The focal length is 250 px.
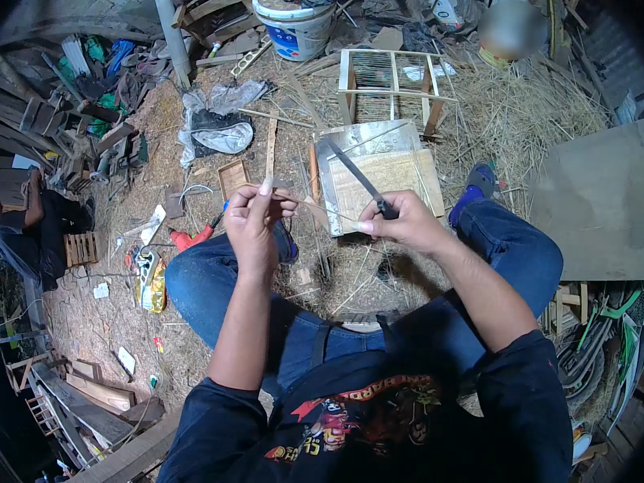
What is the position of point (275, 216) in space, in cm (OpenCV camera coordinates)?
(-7.0, -3.8, 37.3)

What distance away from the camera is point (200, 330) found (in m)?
0.41

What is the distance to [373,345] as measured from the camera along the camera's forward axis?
475 mm

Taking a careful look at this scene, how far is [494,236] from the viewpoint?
1.560ft

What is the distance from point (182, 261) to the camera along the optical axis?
42.6cm

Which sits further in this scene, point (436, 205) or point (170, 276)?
point (436, 205)

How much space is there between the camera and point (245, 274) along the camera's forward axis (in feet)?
1.04

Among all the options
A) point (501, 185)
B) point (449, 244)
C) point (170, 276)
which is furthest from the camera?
point (501, 185)

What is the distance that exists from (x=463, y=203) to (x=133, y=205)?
59.70 inches

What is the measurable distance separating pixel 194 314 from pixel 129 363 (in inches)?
51.36

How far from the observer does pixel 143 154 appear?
92.1 cm

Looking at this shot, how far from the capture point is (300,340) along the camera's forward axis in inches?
18.86

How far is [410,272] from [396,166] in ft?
1.17

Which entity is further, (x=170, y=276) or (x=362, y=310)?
(x=362, y=310)

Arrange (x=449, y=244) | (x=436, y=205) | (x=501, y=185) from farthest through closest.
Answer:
(x=501, y=185), (x=436, y=205), (x=449, y=244)

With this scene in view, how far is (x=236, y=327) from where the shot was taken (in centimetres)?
32.5

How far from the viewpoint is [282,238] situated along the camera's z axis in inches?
31.73

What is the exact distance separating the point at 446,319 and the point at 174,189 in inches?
44.86

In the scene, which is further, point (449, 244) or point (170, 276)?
point (170, 276)

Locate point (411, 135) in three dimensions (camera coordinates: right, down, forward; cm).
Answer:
(26.7, -31.5, 65.4)

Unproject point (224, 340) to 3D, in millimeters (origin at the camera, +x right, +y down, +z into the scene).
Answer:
(-146, 148, 331)

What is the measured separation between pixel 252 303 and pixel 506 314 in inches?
14.31

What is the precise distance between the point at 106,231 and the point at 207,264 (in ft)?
4.25
